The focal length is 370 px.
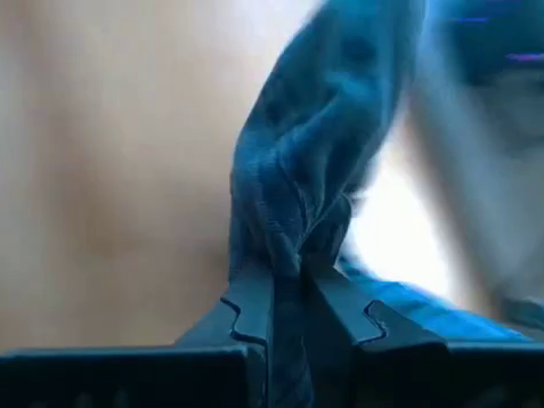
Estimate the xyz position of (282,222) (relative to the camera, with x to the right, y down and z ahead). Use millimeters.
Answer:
(3, 5, 103)

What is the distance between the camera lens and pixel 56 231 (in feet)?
0.593

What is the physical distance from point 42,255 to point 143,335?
6.5 centimetres

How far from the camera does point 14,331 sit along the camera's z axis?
6.33 inches

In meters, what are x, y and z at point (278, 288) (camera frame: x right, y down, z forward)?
(0.002, 0.021, 0.093)

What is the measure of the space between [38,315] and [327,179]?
151 mm

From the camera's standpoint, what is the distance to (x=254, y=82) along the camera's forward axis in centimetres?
28.9

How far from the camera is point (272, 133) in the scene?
0.120m

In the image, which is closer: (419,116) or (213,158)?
(213,158)

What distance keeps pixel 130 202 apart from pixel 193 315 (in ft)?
0.246

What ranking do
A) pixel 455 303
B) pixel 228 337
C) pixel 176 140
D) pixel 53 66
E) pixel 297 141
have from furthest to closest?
pixel 455 303 > pixel 176 140 > pixel 53 66 > pixel 297 141 > pixel 228 337

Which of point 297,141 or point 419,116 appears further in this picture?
point 419,116

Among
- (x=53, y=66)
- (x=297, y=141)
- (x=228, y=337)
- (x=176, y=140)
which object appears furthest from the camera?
(x=176, y=140)

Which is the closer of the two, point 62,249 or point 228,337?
point 228,337

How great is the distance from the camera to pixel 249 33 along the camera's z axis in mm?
299

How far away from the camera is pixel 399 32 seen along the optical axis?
4.91 inches

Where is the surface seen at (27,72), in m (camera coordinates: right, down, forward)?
(-0.131, -0.071, 0.190)

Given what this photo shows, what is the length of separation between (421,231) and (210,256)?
240mm

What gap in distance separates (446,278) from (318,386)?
0.351m

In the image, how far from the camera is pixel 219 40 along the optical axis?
27.8cm

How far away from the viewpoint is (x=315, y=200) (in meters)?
0.108

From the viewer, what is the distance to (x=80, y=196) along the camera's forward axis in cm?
19.2

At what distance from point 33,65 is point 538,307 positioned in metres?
0.548
